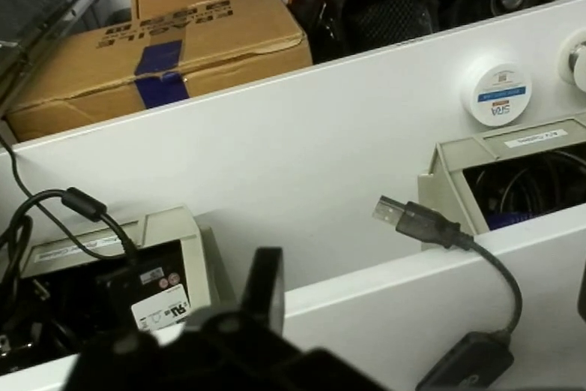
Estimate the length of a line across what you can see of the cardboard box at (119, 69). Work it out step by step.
Real size: about 31.5 cm
Endpoints: (19, 96), (296, 23)
Apparent size = sqrt((296 - 19)^2 + (96 - 23)^2) = 286 px
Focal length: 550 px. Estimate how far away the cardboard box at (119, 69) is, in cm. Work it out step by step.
Depth = focal length * real size / apparent size = 550 * 31.5 / 286 = 60.6 cm
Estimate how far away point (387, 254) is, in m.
0.647
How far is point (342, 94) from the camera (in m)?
0.545
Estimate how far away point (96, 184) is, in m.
0.533
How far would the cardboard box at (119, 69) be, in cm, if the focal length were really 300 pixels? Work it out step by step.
Depth = focal length * real size / apparent size = 300 * 31.5 / 286 = 33.0 cm
